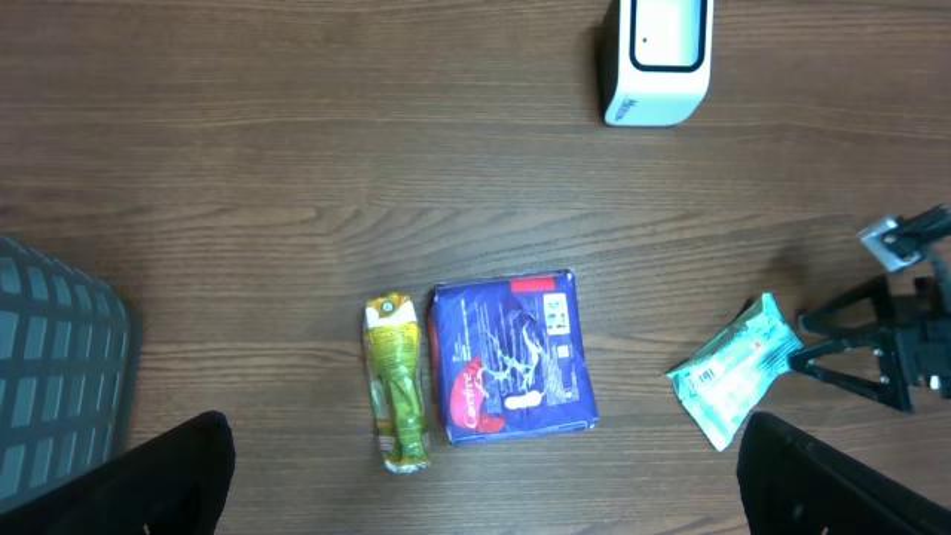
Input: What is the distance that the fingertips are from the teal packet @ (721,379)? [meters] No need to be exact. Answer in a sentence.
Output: Measured at the fingertips, my distance to the teal packet @ (721,379) is 0.41m.
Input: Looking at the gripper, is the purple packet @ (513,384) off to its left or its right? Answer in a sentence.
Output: From the hand's current position, the purple packet @ (513,384) is to the right.
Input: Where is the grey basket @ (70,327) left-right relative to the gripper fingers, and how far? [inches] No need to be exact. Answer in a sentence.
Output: Taken left-right from the claw, the grey basket @ (70,327) is located 10in left.
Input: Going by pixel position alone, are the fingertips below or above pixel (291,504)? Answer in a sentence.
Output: In the picture, the fingertips are above pixel (291,504).
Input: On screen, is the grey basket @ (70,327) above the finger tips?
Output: Yep.
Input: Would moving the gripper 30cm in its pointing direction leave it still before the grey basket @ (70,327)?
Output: nope
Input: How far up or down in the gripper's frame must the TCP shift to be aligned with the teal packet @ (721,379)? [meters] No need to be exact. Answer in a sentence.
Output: The TCP, moving up or down in the gripper's own frame to center on the teal packet @ (721,379), needs to go 0.21m down.
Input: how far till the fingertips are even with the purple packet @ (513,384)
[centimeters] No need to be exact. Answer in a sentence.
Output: Moving straight along its axis, the tool tip reaches the level of the purple packet @ (513,384) after 23cm.
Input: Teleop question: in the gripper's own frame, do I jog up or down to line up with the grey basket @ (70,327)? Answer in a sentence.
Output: In the gripper frame, pointing straight at the grey basket @ (70,327) requires the gripper to move down.
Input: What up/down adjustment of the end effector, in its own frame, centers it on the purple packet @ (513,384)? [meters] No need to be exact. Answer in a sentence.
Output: The gripper's vertical error to the purple packet @ (513,384), expressed in its own frame, is 0.17m down.
